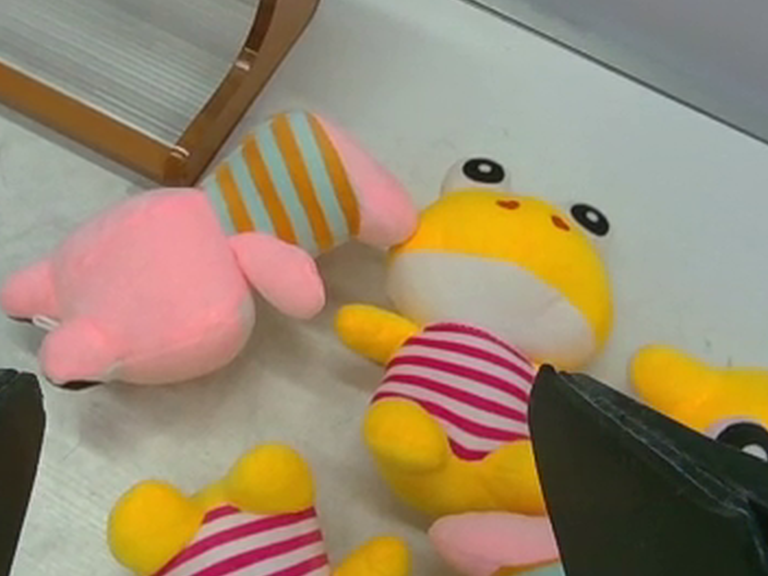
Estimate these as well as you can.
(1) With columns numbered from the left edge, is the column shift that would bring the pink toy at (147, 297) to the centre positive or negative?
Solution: positive
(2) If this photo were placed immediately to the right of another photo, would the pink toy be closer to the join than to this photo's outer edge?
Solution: yes
